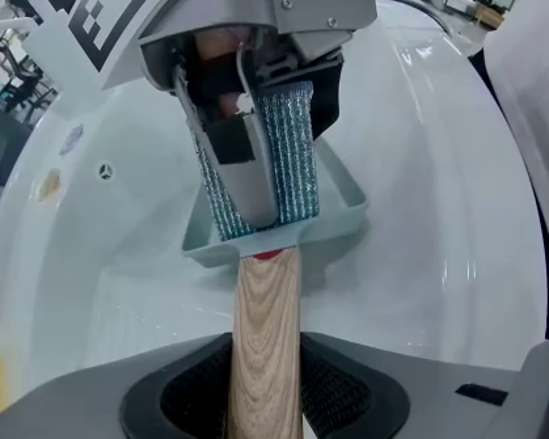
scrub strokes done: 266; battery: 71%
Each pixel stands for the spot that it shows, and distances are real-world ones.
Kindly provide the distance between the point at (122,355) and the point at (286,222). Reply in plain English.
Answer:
Best guess: 180 millimetres.
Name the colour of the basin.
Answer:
The basin is white.
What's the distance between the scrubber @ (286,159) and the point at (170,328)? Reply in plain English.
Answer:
My estimate is 151 millimetres.
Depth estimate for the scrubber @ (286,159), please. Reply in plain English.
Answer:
Roughly 123 millimetres.
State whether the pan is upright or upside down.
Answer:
Upright
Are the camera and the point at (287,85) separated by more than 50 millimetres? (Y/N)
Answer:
Y
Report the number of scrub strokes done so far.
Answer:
266 strokes
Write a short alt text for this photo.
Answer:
A robotic gripper presses a sparkly scrubber into a small square pan inside a glossy white basin.
